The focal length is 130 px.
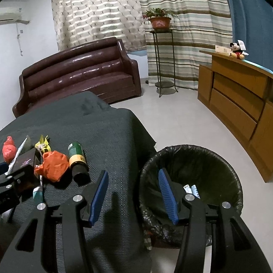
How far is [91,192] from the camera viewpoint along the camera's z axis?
0.082 metres

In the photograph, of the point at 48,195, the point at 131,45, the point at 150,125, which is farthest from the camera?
the point at 131,45

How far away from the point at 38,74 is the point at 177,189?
2303 mm

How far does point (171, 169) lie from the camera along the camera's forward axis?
1.057ft

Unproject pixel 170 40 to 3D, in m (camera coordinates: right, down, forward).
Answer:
(0.483, -1.346, 1.372)

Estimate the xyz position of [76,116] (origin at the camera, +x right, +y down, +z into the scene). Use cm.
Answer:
(-17.7, -6.2, 34.7)

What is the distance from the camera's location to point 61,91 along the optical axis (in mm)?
1544

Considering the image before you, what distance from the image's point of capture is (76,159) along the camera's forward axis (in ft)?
0.472

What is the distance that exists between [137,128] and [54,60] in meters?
2.097

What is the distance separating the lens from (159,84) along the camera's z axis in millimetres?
1676

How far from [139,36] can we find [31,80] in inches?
73.68

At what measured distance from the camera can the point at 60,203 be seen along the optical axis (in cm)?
12.0

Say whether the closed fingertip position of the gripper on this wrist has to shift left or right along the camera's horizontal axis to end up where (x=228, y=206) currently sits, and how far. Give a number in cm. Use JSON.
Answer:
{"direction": "right", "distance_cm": 6.1}

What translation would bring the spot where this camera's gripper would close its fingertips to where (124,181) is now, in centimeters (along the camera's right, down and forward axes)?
(-1.2, 1.1, 1.4)

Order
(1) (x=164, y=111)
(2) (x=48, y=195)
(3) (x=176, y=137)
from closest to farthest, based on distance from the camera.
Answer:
(2) (x=48, y=195) → (3) (x=176, y=137) → (1) (x=164, y=111)

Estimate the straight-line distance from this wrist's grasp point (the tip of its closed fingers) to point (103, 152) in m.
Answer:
0.072

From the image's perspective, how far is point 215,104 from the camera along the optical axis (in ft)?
3.700

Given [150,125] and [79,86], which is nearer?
[150,125]

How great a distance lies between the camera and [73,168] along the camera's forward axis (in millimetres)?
137

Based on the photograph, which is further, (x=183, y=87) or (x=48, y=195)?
(x=183, y=87)

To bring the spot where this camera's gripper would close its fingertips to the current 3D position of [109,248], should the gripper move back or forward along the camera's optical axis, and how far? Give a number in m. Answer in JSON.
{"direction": "back", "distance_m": 0.046}

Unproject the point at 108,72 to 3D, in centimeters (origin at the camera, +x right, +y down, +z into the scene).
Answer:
(-42.5, -98.2, 176.5)

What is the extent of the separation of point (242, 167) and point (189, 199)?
97.3 centimetres

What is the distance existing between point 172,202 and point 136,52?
2294 mm

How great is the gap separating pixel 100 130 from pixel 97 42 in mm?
2066

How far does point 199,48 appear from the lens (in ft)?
4.239

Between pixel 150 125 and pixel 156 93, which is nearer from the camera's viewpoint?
pixel 150 125
